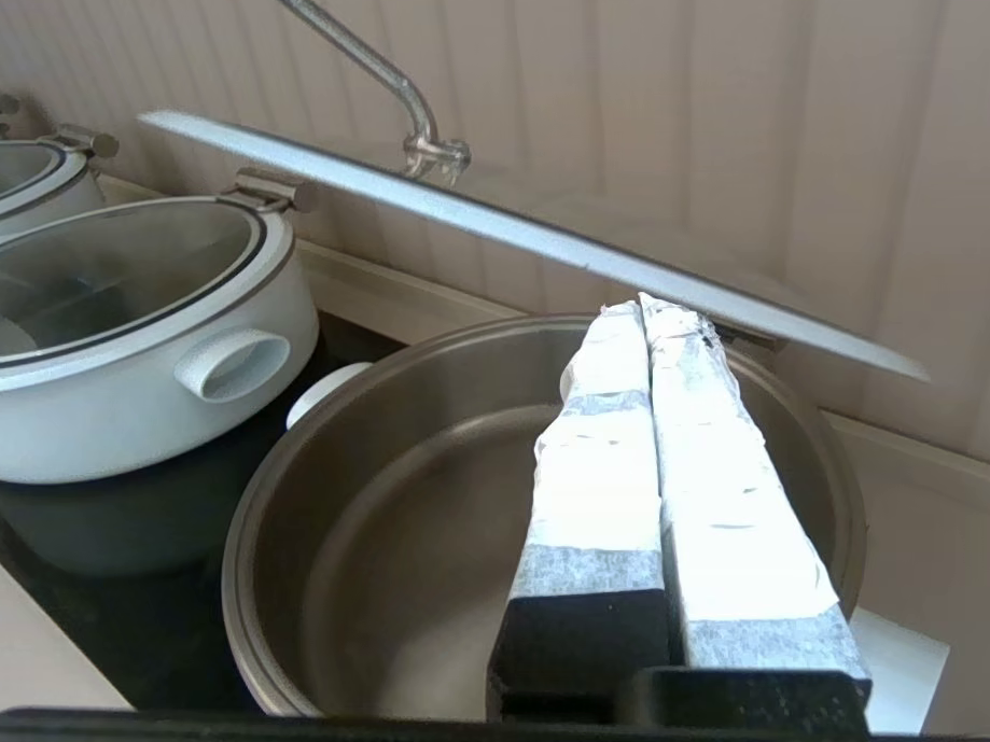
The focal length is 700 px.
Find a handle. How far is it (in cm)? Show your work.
Pixel: (234, 361)
Edge pixels: (186, 387), (284, 338)
Apparent size = √((284 - 186)² + (387 - 338)²) = 110 px
True size ≈ 8.6 cm
Depth = focal length × true size / apparent size = 700 × 8.6 / 110 = 54.7 cm
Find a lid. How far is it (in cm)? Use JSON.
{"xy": [114, 277], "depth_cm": 68.3}
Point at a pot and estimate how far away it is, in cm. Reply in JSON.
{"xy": [134, 336], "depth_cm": 51.3}
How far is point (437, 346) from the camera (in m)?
0.485
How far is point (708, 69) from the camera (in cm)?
44.9
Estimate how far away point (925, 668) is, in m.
0.299
